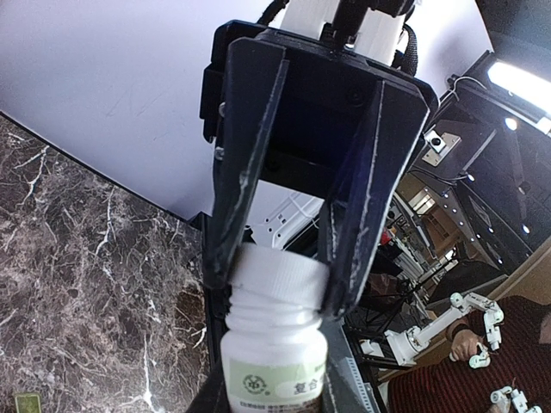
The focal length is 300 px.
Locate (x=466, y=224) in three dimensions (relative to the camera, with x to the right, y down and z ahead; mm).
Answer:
(4126, 336, 5210)

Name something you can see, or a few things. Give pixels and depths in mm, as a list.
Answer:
- white pill bottle (275, 348): 64 mm
- ribbed white cap (280, 274): 67 mm

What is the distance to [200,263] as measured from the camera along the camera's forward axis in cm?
61.4

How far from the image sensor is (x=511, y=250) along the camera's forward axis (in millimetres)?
4006

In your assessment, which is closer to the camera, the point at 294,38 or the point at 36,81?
the point at 294,38

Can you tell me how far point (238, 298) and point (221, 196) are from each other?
0.026 meters

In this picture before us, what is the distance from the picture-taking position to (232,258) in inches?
2.70

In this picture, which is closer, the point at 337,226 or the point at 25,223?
the point at 337,226

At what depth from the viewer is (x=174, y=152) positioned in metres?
0.650

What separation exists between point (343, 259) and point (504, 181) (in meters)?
5.188

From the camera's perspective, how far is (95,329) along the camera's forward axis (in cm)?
33.6

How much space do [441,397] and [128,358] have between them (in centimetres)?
93.2

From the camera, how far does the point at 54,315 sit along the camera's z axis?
302 millimetres

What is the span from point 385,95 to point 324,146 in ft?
0.133

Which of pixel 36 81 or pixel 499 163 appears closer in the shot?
pixel 36 81

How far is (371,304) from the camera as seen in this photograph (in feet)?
10.450

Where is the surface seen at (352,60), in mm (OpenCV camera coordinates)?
(33, -57, 101)

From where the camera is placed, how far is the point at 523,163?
286.9 centimetres
